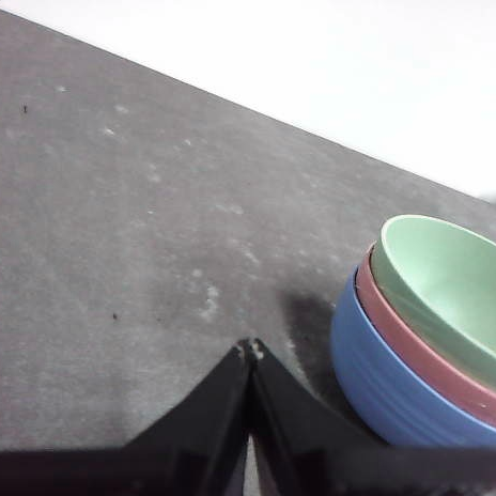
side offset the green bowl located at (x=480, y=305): 0.173 meters right
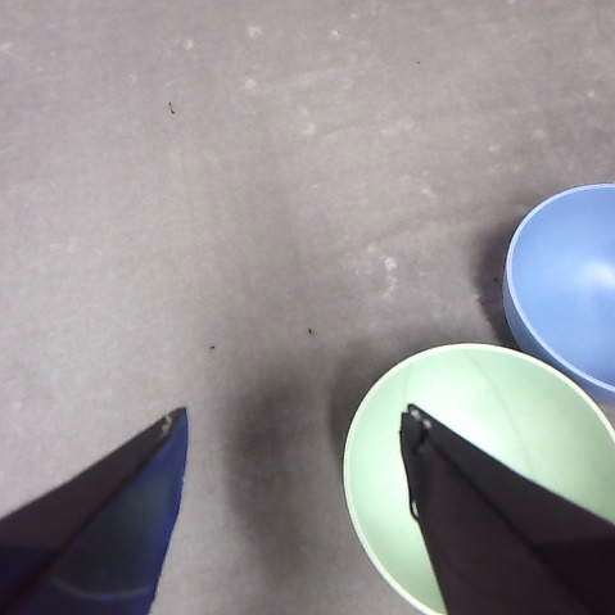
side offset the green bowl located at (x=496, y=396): 0.123 meters right
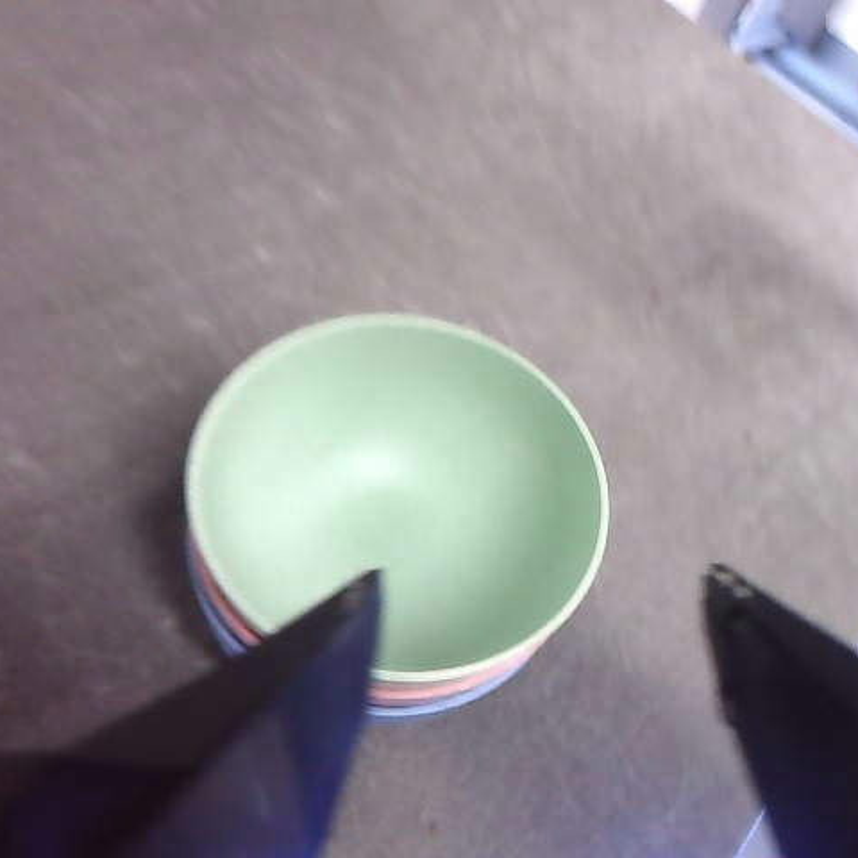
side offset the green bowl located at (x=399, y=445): 0.070 meters left
